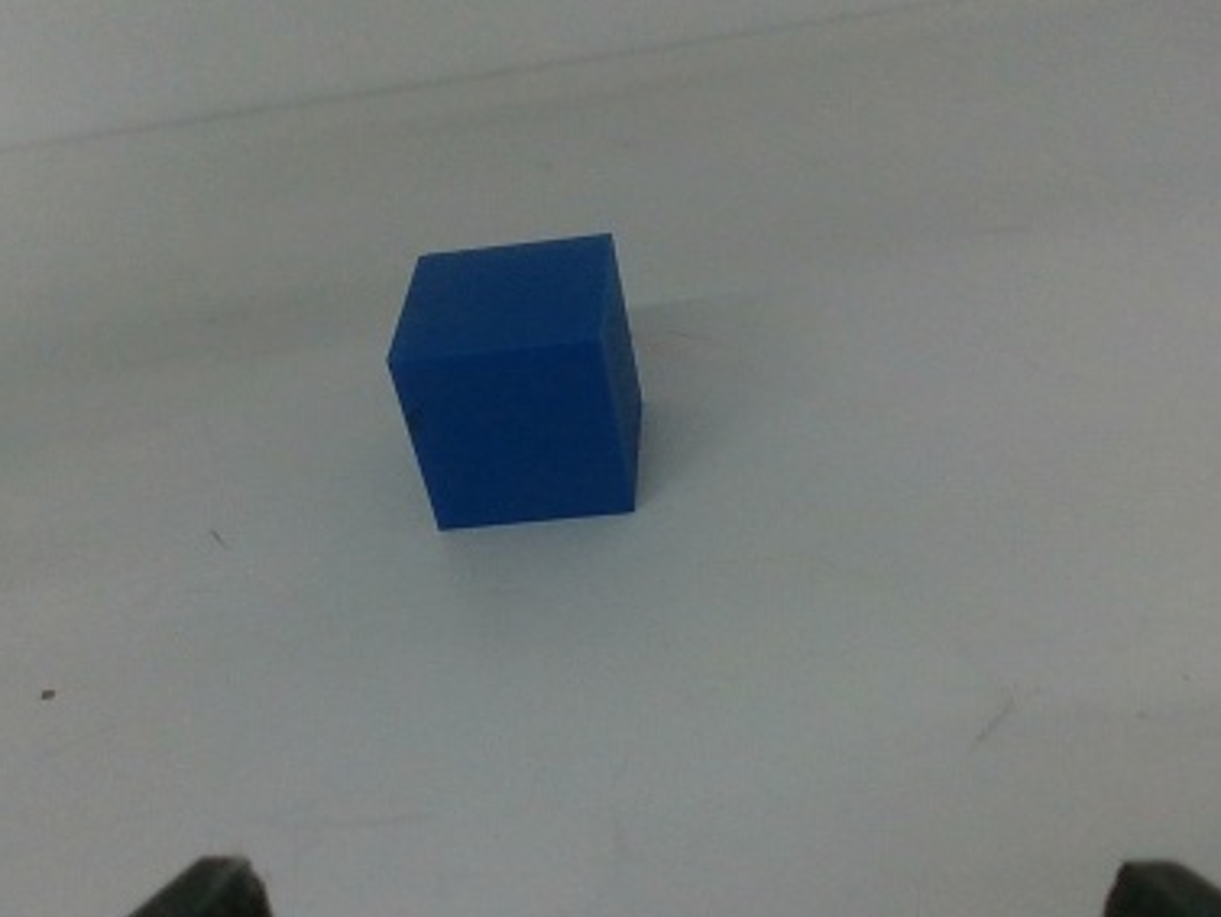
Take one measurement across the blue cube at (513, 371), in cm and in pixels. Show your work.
Physical size ≈ 7.0 cm
Endpoints: (500, 248), (530, 522)
Size in the image = √((530 − 500)² + (522 − 248)²) = 276 px
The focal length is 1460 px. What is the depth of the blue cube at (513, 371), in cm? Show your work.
Depth = focal length × physical size ÷ size in the image = 1460 × 7.0 ÷ 276 = 37.0 cm
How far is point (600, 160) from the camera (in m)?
0.529
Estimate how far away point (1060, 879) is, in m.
0.256
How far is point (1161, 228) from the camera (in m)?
0.424
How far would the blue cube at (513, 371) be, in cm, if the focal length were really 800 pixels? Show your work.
Depth = focal length × physical size ÷ size in the image = 800 × 7.0 ÷ 276 = 20.3 cm
